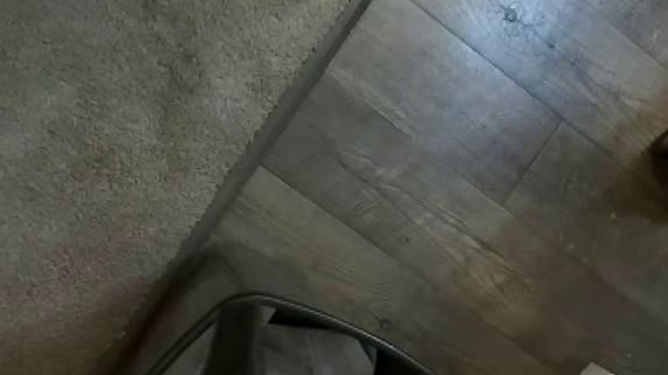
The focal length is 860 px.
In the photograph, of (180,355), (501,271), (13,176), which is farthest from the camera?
(501,271)

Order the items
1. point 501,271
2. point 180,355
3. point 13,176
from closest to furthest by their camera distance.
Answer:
point 180,355, point 13,176, point 501,271

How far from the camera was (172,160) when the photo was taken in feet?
3.87

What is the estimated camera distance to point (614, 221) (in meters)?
1.29

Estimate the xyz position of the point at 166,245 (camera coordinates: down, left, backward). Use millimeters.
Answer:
(82, 231, -1184)

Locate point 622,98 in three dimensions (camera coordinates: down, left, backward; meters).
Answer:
(-0.129, -0.425, -1.273)

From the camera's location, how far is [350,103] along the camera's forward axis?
47.75 inches

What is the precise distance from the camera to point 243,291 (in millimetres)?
1049

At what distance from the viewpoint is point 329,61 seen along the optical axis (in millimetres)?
1207

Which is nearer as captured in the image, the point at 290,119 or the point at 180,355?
the point at 180,355

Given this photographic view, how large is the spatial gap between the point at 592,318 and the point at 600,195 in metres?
0.19

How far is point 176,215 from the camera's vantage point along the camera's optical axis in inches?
46.64

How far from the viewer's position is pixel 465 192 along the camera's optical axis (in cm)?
125.0

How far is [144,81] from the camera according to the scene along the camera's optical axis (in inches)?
45.90

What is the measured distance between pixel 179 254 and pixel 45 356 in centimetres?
23.1

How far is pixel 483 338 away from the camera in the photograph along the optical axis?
1.28 meters

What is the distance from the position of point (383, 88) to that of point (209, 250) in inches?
13.05

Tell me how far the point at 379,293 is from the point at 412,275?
5.5cm

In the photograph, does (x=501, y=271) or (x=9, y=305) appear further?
(x=501, y=271)

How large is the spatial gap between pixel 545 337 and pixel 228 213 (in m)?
0.52

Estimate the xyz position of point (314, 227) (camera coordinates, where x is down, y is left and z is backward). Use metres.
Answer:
(0.057, 0.028, -1.218)

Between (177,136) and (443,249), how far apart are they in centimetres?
41.4

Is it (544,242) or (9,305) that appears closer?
(9,305)
